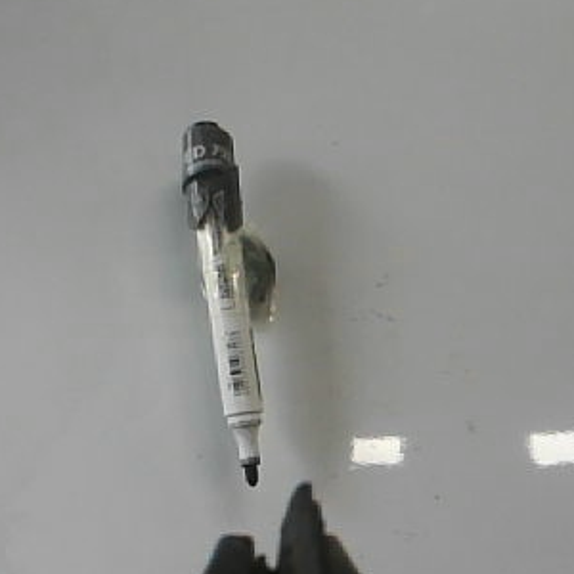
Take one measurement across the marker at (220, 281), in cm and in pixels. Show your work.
Real size ~ 12.1 cm
Edge pixels: (204, 123), (240, 462)
Apparent size = sqrt((240 - 204)**2 + (462 - 123)**2) = 341 px
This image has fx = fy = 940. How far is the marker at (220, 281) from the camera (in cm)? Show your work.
Depth = focal length * real size / apparent size = 940 * 12.1 / 341 = 33.4 cm
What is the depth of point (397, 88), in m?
0.38
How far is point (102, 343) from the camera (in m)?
0.37
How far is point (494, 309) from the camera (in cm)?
36.9
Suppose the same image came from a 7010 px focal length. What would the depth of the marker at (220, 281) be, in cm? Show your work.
Depth = focal length * real size / apparent size = 7010 * 12.1 / 341 = 248.7 cm
